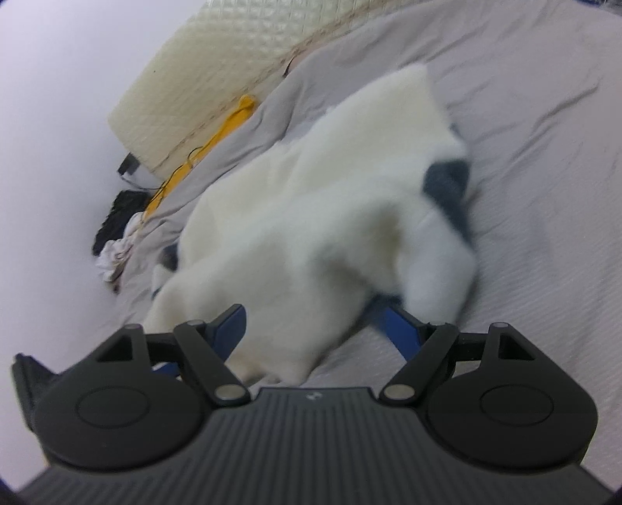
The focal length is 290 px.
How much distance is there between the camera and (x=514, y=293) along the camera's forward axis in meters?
0.190

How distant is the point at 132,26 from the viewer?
739 mm

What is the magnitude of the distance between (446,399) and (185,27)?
3.836ft

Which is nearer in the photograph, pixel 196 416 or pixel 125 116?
pixel 196 416

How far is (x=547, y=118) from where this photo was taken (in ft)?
0.839

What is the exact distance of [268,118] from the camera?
0.697 m

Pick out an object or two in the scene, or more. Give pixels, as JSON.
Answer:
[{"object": "yellow cloth", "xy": [229, 124]}]

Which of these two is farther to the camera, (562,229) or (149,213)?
(149,213)

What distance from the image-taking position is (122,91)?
93.6cm

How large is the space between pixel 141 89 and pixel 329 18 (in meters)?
0.768

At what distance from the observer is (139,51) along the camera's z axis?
0.824 metres

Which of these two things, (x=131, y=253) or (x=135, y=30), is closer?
(x=135, y=30)

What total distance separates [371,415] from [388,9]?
104.8 cm

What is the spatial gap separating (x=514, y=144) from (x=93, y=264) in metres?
1.646

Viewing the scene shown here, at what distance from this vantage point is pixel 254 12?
2.384 feet

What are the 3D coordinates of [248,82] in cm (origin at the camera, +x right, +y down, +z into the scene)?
(-24.6, -56.8, 89.7)

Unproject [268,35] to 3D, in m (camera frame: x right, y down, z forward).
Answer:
(-0.167, -0.697, 0.785)

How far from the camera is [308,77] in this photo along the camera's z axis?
62.9 centimetres
